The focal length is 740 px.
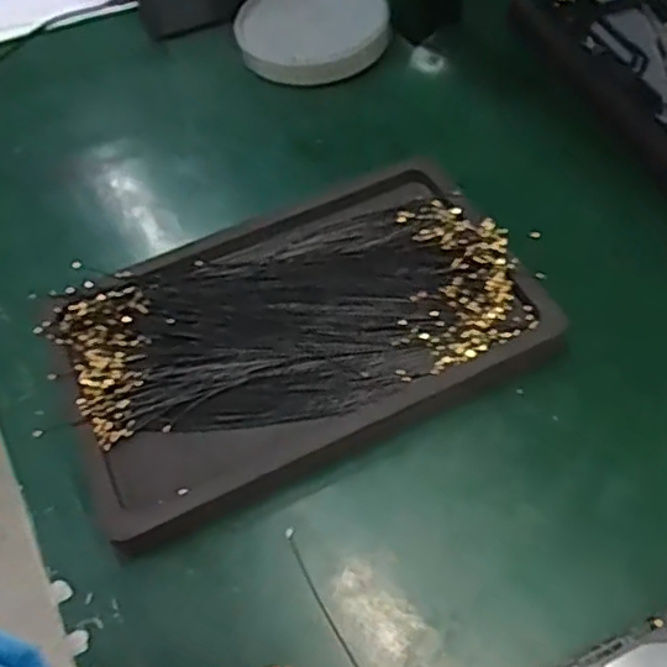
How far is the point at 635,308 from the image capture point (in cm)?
38.9

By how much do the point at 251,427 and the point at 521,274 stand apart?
6.44 inches

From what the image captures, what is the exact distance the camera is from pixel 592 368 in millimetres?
375

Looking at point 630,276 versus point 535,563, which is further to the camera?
point 630,276

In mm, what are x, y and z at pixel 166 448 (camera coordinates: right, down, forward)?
(-80, 56, 358)

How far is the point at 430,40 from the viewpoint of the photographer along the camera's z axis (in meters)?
0.528

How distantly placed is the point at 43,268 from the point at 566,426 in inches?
12.23

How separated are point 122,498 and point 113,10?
0.382 metres

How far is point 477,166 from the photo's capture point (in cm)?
44.2

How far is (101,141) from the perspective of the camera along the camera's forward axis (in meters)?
0.500

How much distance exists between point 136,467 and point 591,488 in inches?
8.50

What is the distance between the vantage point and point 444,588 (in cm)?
32.1

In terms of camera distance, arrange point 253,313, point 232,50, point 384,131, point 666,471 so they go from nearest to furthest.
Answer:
point 666,471
point 253,313
point 384,131
point 232,50

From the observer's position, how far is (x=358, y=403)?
362 mm

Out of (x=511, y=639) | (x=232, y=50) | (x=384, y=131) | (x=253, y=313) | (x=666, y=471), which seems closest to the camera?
(x=511, y=639)

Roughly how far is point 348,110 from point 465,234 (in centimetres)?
14.9

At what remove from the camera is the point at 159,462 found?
354mm

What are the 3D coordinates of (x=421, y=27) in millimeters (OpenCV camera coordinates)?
(62, -215, 523)

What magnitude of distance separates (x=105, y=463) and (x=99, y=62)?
1.065 feet

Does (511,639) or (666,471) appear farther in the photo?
(666,471)

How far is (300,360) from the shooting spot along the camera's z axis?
0.376 metres

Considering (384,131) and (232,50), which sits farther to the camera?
(232,50)

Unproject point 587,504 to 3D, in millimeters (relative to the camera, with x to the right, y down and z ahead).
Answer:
(119, 80, 336)
